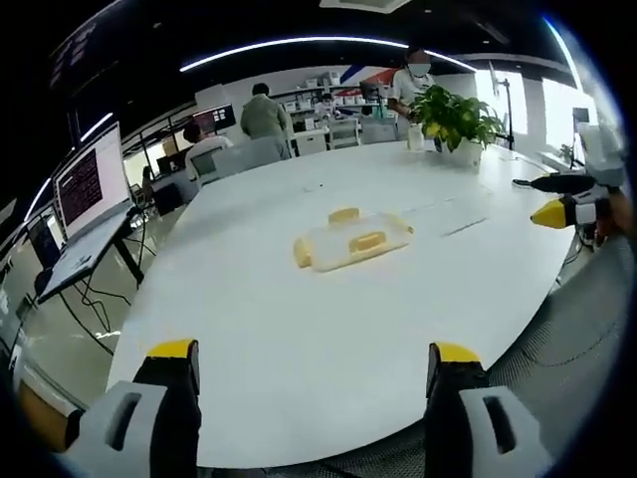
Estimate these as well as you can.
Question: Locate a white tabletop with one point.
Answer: <299, 399>

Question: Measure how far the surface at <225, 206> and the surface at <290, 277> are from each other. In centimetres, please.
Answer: It comes to 44.7 centimetres.

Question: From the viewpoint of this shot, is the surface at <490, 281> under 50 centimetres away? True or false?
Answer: True.

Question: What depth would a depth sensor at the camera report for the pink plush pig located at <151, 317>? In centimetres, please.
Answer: I can't tell, because I don't see any pink plush pig.

